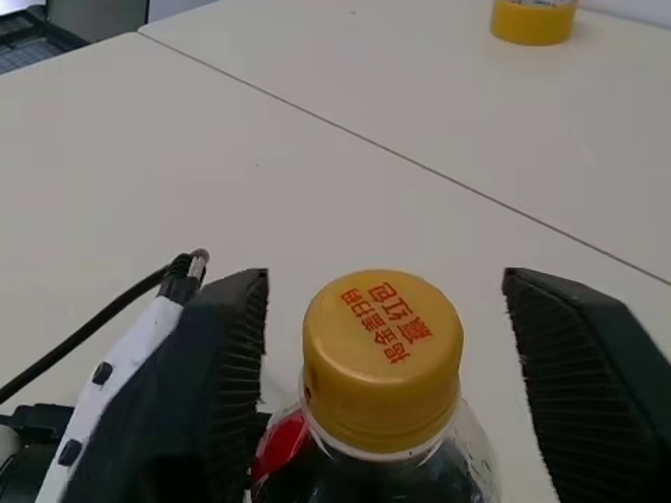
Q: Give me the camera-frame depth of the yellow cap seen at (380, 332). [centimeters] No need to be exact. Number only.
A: 10
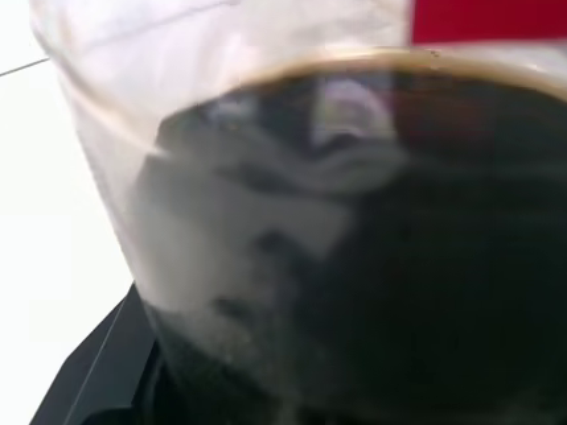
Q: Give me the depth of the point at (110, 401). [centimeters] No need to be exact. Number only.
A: 6
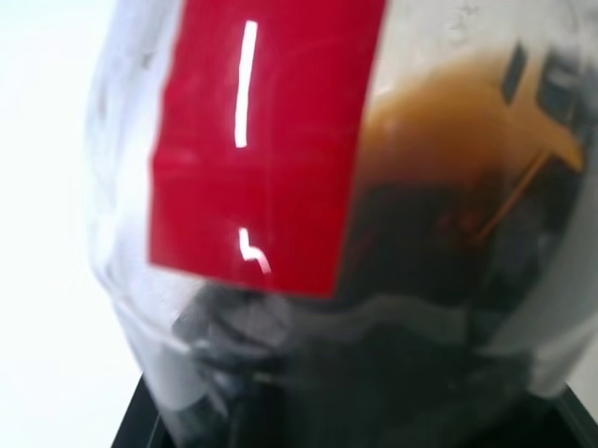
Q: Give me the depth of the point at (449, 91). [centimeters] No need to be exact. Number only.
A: 17
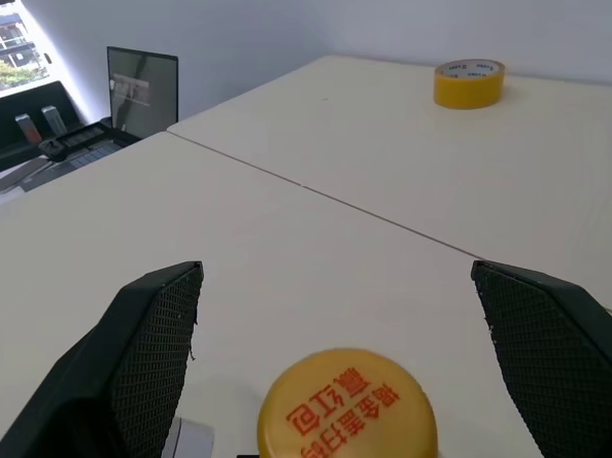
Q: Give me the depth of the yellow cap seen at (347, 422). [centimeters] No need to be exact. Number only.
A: 8
